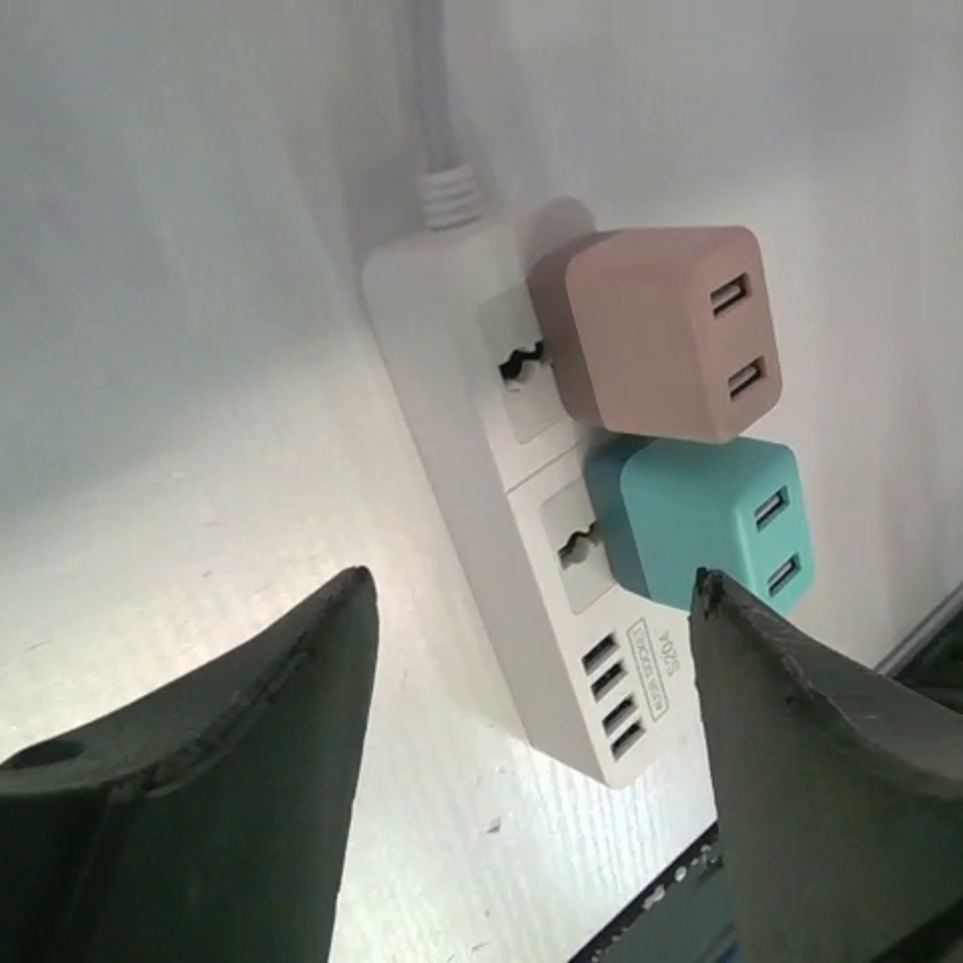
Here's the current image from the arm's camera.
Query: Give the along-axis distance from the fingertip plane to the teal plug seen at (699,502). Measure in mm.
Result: 35 mm
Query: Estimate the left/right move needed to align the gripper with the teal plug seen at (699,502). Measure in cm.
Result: 3.6 cm right
